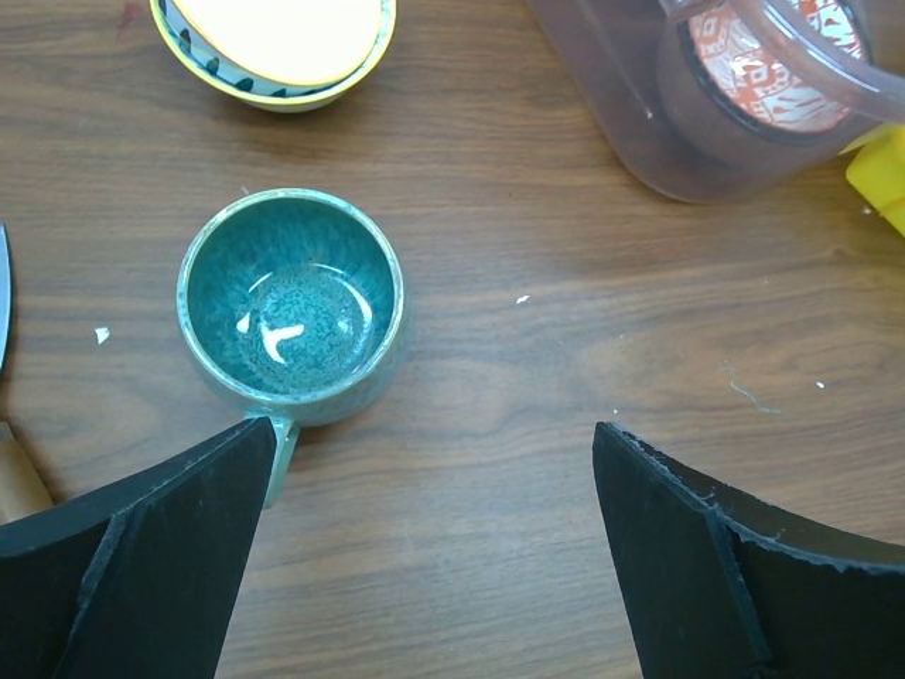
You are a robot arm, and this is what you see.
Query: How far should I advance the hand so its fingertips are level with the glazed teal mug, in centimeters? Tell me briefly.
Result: Close to 12.9 cm.
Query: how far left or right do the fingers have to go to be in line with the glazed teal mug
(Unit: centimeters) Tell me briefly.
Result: From here, 8.2 cm to the left.
